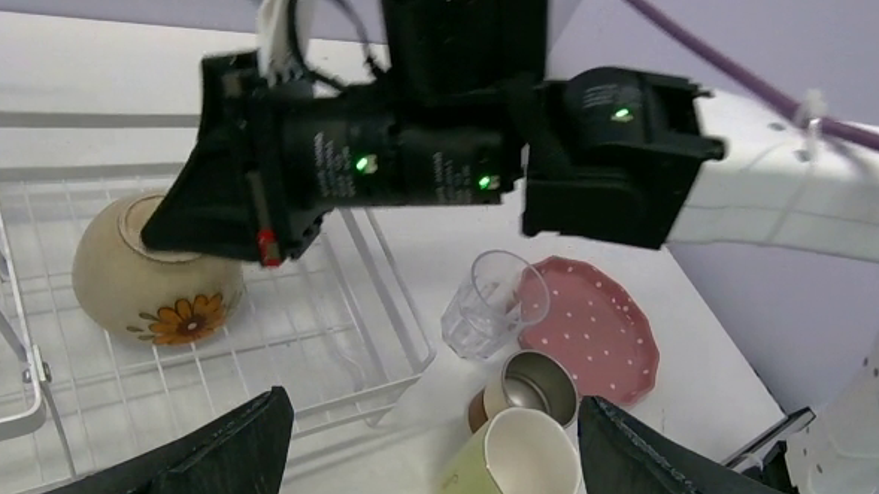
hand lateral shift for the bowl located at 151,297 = 19.8 cm to the left.
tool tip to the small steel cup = 41.0 cm.
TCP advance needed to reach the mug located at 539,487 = 11.7 cm.
